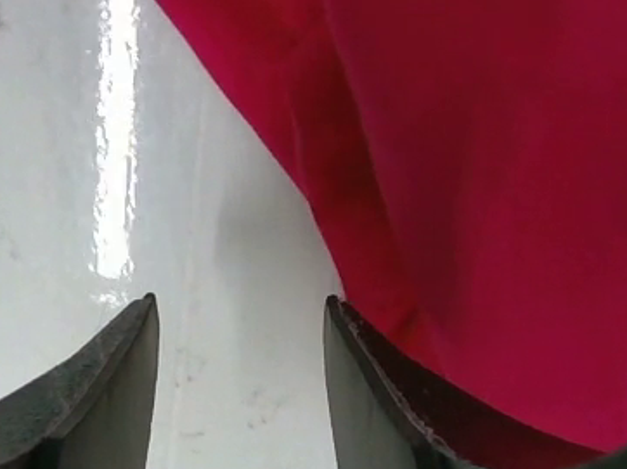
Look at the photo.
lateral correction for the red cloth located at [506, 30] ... right by 50 mm
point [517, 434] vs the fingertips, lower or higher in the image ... lower
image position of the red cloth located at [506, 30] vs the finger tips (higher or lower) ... higher
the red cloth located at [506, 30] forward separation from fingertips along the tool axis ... 27 mm
